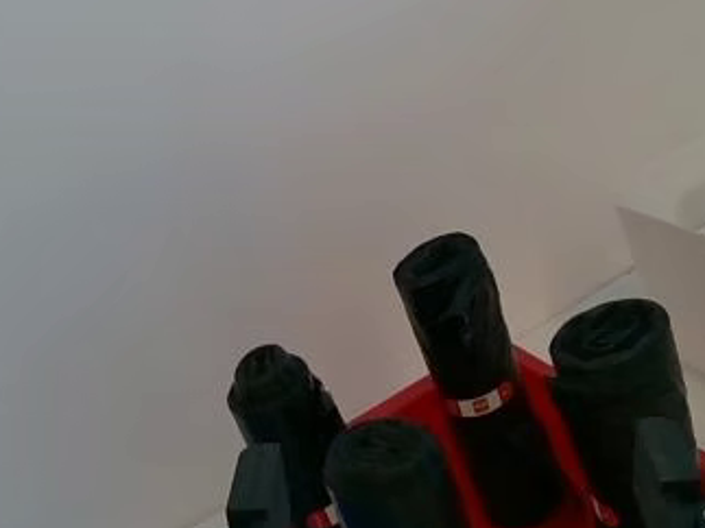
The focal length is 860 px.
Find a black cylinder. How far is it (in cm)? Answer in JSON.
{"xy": [448, 289], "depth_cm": 39.5}
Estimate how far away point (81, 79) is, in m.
0.466
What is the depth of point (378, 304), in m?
0.579
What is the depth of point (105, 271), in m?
0.489
